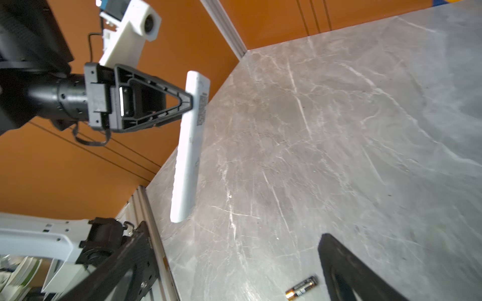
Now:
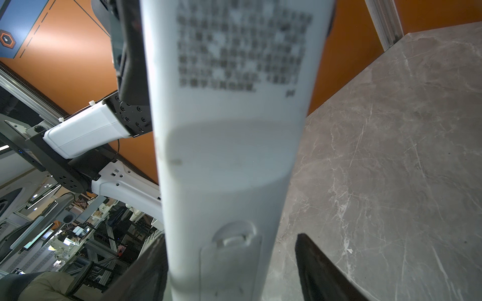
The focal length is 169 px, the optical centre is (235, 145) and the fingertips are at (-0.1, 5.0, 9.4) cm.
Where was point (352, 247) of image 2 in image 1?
[231, 193]
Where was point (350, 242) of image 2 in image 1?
[230, 191]
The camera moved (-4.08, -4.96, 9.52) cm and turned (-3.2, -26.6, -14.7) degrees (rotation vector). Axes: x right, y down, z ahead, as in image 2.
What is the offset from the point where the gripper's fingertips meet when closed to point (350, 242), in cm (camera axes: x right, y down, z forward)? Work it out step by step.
Match in image 1: (230, 191)
Lens distortion: small
Corrected for the turn = (230, 191) rotated by (3.2, 26.6, 14.7) degrees = (300, 192)
Disparity in x = 300 − 350 = -50 px
Pixels from centre = 300 − 235 = 65 px
Depth = (focal length × move right − pixels from centre × move ahead) ÷ disparity = (169 × (-4.08) − 65 × 9.52) ÷ (-50) = (-689.52 − 618.8) ÷ (-50) = -1308.32 ÷ (-50) = 26.2 cm
Right of the camera ≈ 18.0 cm
Down from the camera ≈ 14.0 cm
Offset = (right, down, depth) − fingertips = (18.0, 14.0, 26.2) − (-0.1, 5.0, 9.4) = (18.1, 9.0, 16.8) cm
Would the fingertips close on that exact spot? no
